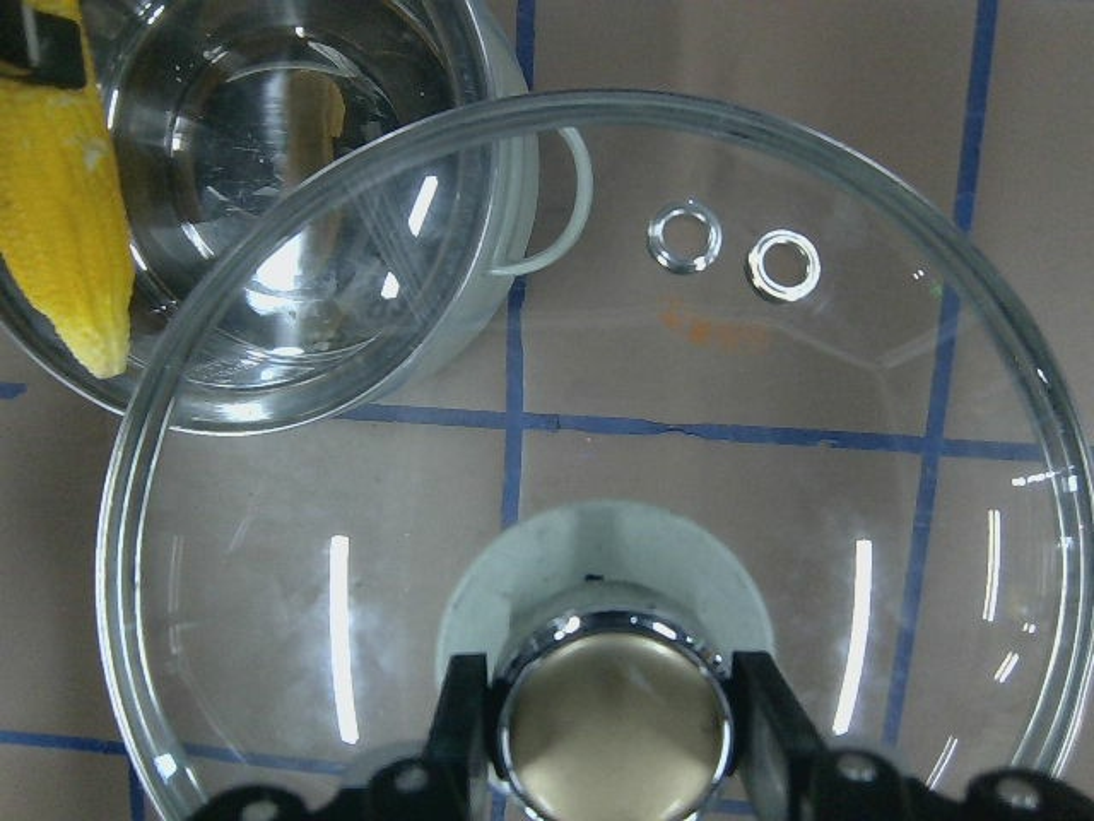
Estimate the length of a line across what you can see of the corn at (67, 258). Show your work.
Physical span ≈ 9.8 cm
Endpoints: (35, 86), (88, 370)
Apparent span = √((88 - 35)² + (370 - 86)²) = 289 px
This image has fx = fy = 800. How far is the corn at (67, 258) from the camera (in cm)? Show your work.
Depth = focal length · physical span / apparent span = 800 · 9.8 / 289 = 27.1 cm
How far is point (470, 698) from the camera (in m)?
0.14
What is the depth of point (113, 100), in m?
0.39
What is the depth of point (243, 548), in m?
0.48
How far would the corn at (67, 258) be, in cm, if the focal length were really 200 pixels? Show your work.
Depth = focal length · physical span / apparent span = 200 · 9.8 / 289 = 6.8 cm
